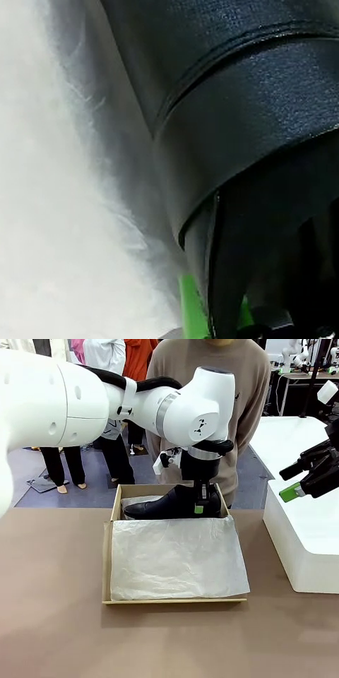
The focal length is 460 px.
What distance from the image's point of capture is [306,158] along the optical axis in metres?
0.088

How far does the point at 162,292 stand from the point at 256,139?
4.16 inches

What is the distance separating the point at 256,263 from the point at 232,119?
30mm

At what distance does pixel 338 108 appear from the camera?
0.088 m

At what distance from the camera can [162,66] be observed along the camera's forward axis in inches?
4.22

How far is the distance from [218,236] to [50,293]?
133mm

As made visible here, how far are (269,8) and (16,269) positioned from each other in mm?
164

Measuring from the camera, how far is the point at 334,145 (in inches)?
3.43

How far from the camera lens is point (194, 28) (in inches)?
3.98

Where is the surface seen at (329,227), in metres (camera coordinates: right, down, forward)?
(0.043, 0.016, 0.120)

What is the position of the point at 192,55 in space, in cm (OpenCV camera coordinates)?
(0.5, -2.5, 10.1)

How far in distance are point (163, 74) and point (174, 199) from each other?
1.15 inches

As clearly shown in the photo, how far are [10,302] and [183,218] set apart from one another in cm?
14.9

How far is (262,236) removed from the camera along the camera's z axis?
9.1 centimetres

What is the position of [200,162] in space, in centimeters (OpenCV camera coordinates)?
(0.7, -0.1, 9.8)

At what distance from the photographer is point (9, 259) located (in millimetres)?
204

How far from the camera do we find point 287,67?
3.64 inches

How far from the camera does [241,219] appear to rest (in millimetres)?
91
